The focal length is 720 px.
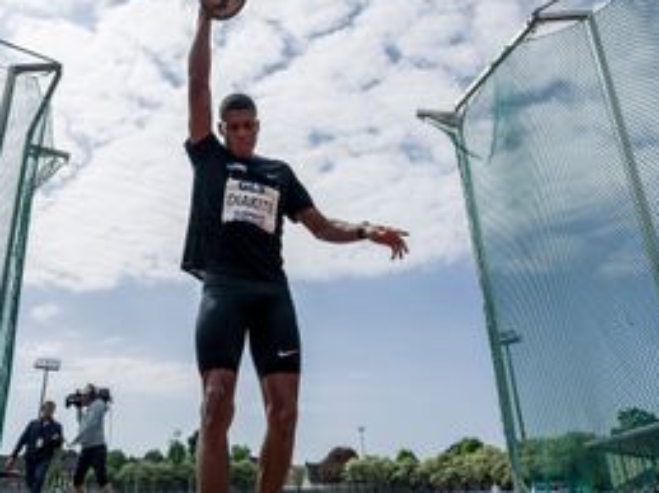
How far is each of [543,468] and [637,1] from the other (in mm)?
5105

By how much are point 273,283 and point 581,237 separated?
5.50 meters

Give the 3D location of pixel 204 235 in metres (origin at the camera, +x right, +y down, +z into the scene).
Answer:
(-0.56, -0.06, 3.16)

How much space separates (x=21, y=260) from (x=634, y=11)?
6.80 meters

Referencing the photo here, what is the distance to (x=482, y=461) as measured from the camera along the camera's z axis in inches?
2639

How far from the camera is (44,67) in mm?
7883

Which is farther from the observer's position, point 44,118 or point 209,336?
point 44,118

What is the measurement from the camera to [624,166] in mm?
7074

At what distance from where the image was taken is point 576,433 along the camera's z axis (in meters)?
8.06

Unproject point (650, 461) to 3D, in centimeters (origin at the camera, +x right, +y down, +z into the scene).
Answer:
(293, 197, 724)

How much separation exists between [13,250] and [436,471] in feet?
230

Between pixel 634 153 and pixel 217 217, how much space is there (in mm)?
5220

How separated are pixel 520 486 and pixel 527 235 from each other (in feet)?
9.52

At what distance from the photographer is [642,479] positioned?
24.1 feet

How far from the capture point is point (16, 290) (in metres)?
7.71

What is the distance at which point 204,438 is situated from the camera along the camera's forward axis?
9.25ft

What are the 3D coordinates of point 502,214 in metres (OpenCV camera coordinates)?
(2.10, -0.43, 9.27)

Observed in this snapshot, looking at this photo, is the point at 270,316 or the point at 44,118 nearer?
the point at 270,316

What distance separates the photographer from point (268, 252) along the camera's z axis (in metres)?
3.19

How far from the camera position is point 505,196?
9.20m
